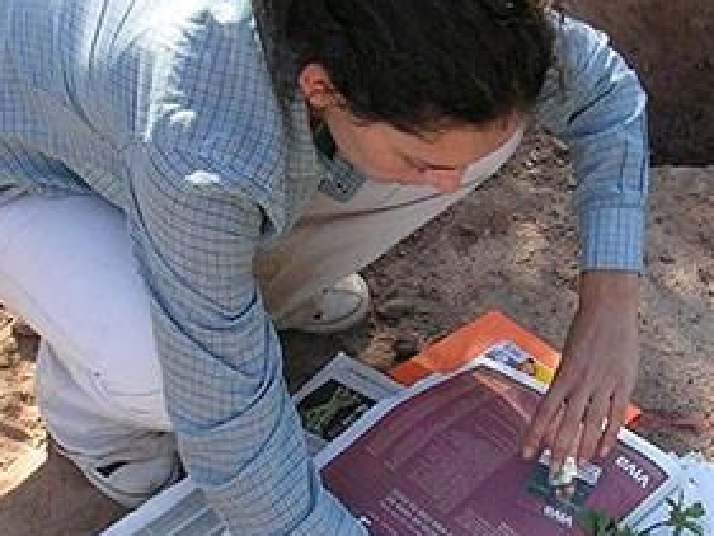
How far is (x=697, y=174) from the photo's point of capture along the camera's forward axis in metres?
2.76

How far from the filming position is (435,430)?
6.93ft

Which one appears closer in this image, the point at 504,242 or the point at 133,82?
the point at 133,82

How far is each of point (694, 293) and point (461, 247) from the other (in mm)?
470

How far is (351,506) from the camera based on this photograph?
2.03 metres

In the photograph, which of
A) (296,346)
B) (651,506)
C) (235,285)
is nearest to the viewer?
(235,285)

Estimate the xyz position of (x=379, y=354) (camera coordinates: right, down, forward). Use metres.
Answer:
(0.04, 0.16, 2.50)

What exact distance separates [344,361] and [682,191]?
842mm

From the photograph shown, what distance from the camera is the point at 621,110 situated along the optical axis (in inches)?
80.9

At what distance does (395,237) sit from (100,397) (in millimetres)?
589

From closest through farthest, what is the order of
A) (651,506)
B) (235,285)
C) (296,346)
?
(235,285) < (651,506) < (296,346)

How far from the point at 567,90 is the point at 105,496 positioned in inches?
41.0

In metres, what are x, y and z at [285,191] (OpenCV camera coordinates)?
(-0.09, -0.10, 1.68)

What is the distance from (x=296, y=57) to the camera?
1.46m

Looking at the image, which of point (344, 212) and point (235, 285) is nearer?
point (235, 285)

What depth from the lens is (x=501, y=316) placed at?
238 cm

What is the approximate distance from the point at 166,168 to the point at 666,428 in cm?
118

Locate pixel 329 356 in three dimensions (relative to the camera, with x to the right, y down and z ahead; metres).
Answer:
(-0.05, 0.17, 2.50)

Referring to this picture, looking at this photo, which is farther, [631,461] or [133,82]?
[631,461]

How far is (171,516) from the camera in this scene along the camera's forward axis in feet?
6.86

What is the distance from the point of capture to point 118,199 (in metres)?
1.90

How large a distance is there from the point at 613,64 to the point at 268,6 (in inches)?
29.6

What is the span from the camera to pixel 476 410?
2.14 m
